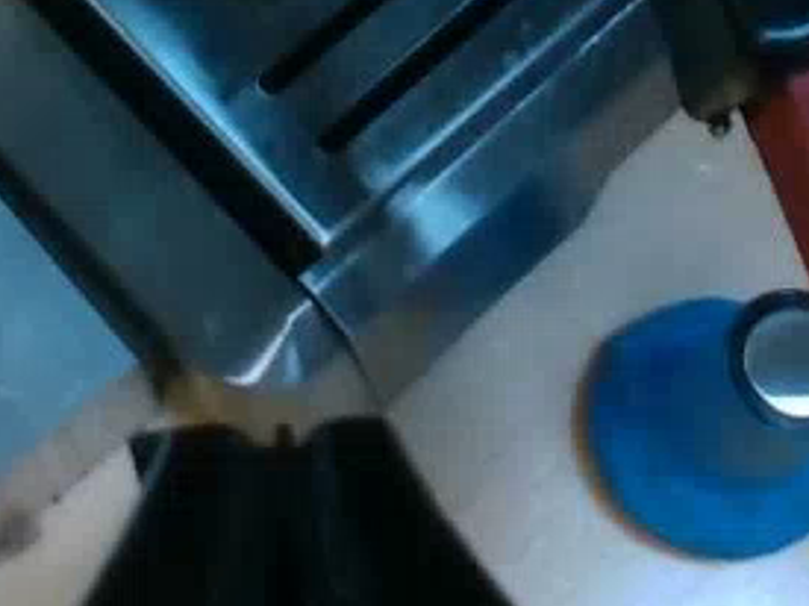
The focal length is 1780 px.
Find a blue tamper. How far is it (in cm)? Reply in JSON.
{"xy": [722, 401], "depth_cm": 30.3}
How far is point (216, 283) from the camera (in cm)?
32.0
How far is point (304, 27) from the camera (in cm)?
33.1
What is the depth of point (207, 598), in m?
0.10
